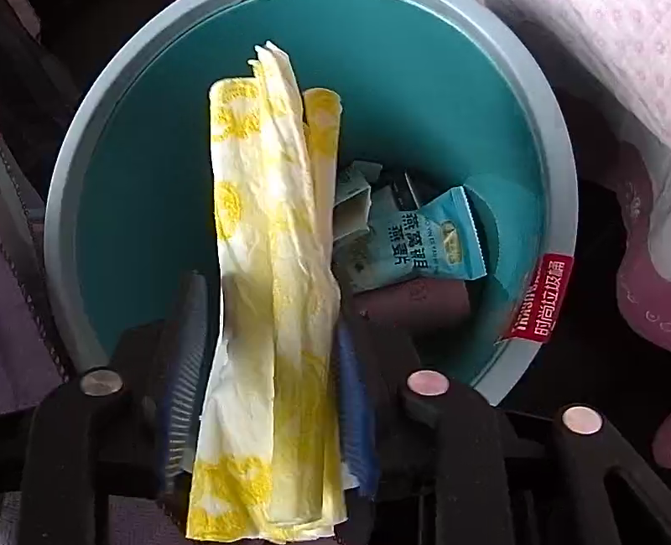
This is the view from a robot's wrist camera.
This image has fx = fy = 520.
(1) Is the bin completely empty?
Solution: No, there are some items lying inside it.
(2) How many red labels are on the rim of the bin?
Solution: There is one red label on the rim.
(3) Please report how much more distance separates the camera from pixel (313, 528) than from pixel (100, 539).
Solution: 2.0 in.
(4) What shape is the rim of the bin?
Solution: The rim of the bin is round.
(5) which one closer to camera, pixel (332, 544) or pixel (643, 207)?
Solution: Pixel (332, 544).
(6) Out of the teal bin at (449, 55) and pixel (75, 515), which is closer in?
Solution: Pixel (75, 515).
